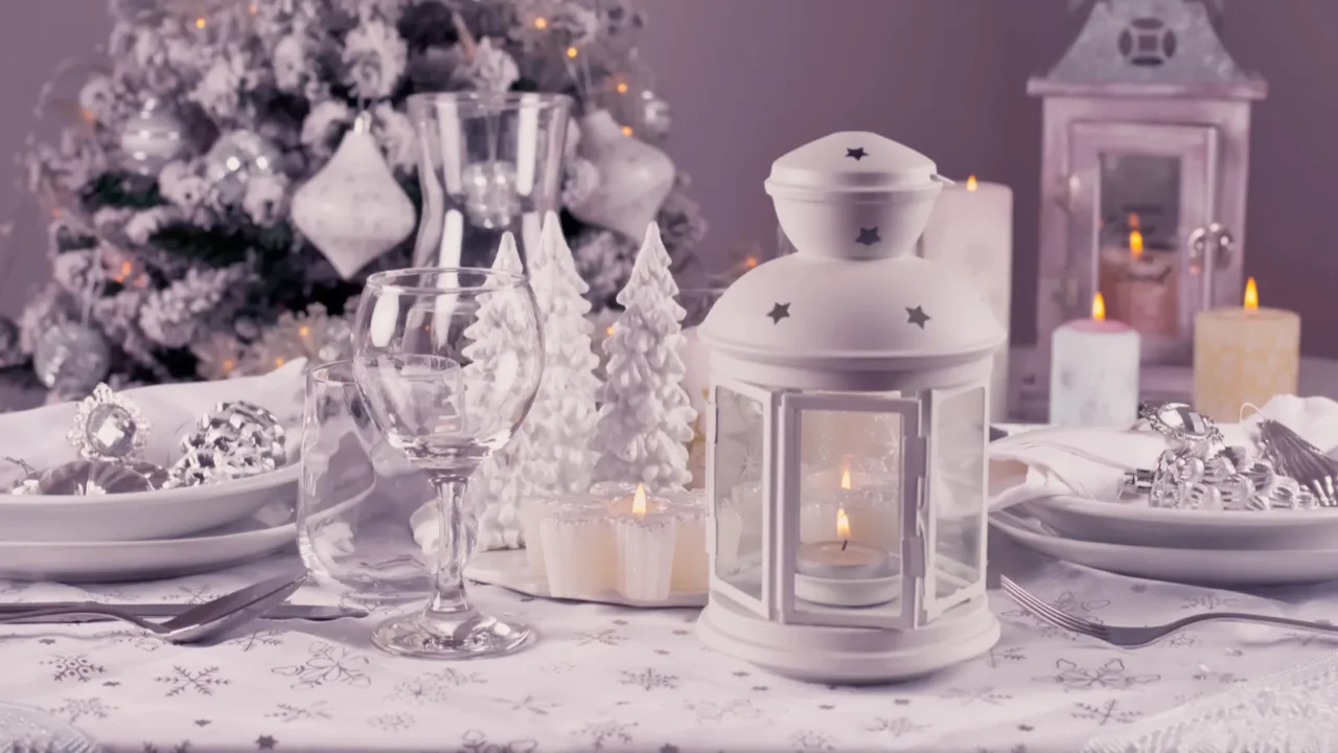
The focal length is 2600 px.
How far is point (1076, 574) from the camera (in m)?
1.13
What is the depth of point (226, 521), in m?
1.14
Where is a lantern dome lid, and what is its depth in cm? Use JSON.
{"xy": [851, 315], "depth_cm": 99.6}
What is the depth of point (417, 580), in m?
1.09
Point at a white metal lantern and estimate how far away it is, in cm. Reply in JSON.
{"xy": [850, 430], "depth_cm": 106.3}
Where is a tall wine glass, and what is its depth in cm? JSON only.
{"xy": [450, 420], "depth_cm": 102.5}
